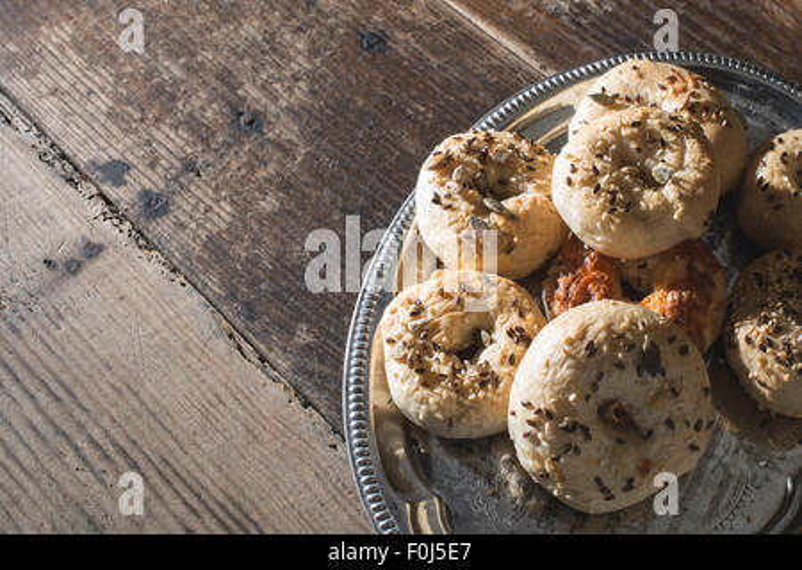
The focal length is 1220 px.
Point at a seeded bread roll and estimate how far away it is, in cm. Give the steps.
Pixel: (610, 405)
Endpoints: (553, 494), (665, 319)
Apparent span = √((665 − 553)² + (494 − 319)²) = 208 px
Physical span ≈ 10.0 cm
Depth = focal length × physical span ÷ apparent span = 1220 × 10.0 ÷ 208 = 58.7 cm
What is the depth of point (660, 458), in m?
0.59
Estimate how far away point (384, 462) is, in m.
0.63
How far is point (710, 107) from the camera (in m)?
0.65
